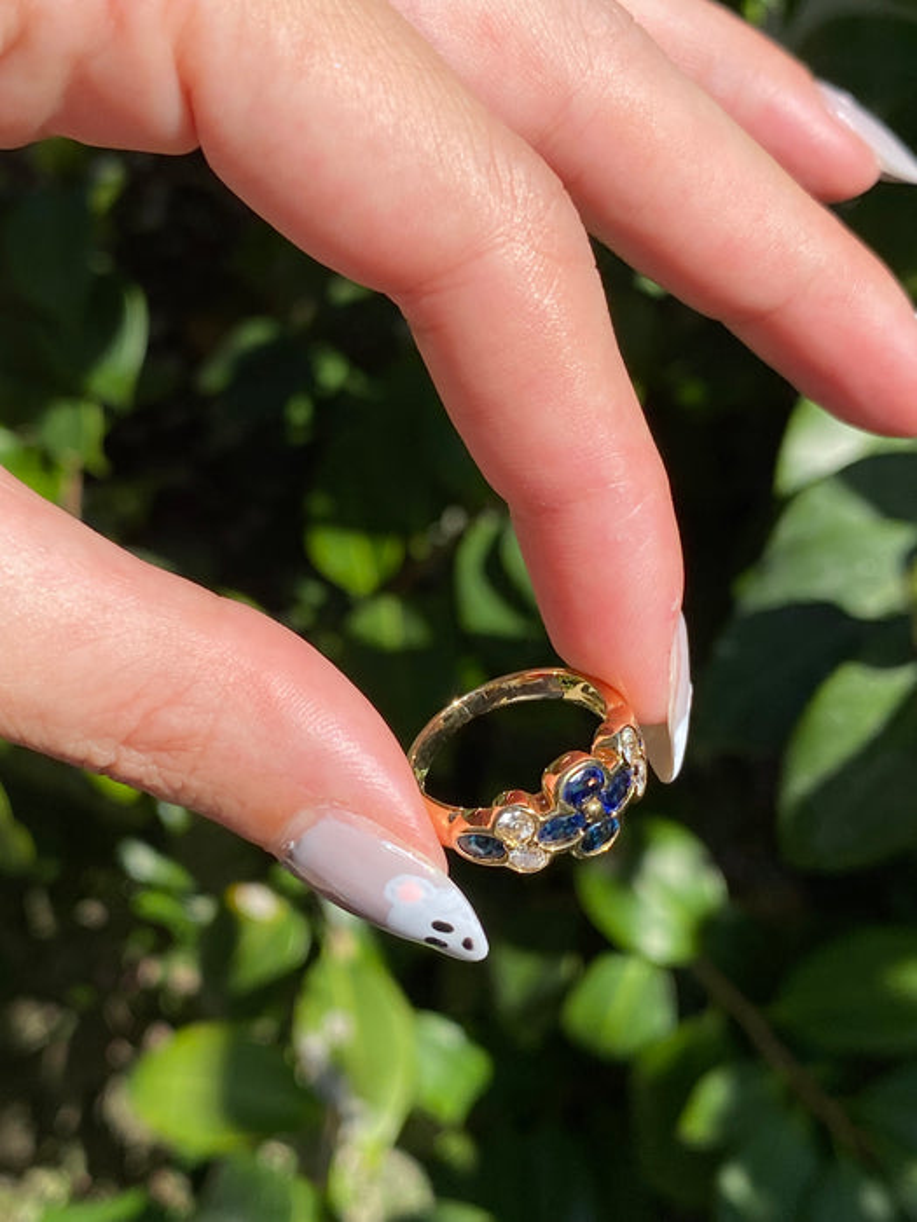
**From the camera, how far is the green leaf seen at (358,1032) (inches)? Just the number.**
10

